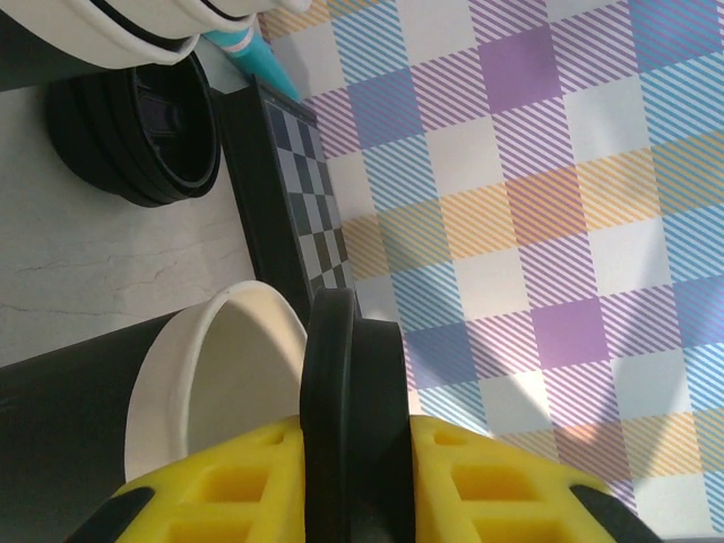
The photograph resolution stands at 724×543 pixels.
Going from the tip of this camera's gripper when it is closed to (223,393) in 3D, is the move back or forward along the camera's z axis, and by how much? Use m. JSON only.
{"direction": "forward", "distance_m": 0.072}

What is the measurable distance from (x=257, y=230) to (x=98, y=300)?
17.9 centimetres

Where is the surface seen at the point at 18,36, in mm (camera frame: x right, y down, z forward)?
(-73, -52, 96)

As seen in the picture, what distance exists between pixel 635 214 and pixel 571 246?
0.274 ft

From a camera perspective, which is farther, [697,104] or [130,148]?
[697,104]

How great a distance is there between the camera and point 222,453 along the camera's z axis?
7.3 cm

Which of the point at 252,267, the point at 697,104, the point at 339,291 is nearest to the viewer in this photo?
the point at 339,291

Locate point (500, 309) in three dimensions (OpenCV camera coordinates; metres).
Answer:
(0.198, 0.050, 0.605)

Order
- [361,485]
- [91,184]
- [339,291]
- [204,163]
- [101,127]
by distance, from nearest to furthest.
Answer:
[361,485]
[339,291]
[101,127]
[91,184]
[204,163]

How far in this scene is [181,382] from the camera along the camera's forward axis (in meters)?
0.095

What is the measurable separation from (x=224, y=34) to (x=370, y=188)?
293 millimetres

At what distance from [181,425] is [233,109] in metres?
0.332

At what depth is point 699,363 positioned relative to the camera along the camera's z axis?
22.42 inches

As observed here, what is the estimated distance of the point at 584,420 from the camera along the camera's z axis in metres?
0.608

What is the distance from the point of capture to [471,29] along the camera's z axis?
1.833ft

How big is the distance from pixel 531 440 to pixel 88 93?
2.134ft

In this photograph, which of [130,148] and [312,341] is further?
[130,148]

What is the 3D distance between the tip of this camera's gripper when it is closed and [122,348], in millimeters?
69

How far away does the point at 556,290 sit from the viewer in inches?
23.15

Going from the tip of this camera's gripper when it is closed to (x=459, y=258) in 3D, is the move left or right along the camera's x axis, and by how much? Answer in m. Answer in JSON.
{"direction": "right", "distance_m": 0.141}

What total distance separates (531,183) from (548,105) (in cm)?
9.8

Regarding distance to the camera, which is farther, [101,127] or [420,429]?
[101,127]

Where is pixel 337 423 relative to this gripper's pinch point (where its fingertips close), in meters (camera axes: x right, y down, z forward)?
(-0.004, -0.008, -0.014)

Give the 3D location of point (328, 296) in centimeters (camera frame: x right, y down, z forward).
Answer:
(-0.6, 0.5, 10.2)

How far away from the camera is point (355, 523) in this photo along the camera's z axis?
0.079 m

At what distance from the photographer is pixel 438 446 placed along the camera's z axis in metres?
0.075

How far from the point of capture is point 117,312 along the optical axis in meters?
0.224
